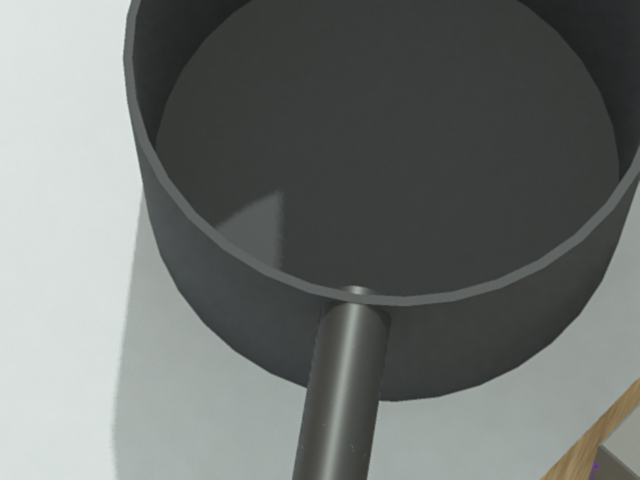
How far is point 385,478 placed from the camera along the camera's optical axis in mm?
976

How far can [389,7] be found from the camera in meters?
1.037

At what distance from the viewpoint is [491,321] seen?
92.8 cm

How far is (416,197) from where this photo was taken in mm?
1010

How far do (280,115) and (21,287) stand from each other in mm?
107

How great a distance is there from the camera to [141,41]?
3.123 ft

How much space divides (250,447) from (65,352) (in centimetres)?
7.0

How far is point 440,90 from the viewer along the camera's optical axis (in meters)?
1.025

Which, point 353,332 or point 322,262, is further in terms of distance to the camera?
point 322,262

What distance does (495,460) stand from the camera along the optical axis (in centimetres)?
97.9

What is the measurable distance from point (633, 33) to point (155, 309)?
0.604ft

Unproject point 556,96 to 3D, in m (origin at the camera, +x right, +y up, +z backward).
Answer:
(0.081, 0.049, -1.025)

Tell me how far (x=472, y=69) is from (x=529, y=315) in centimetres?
12.1

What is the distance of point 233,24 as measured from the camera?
1034mm

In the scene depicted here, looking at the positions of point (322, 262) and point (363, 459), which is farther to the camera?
point (322, 262)

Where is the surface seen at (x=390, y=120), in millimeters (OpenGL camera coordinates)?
(24, 41, -1021)

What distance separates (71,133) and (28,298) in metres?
0.062

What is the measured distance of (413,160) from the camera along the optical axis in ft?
3.330

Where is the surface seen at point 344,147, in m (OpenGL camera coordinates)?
(0.008, 0.032, -1.017)

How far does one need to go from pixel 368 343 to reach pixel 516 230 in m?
0.129
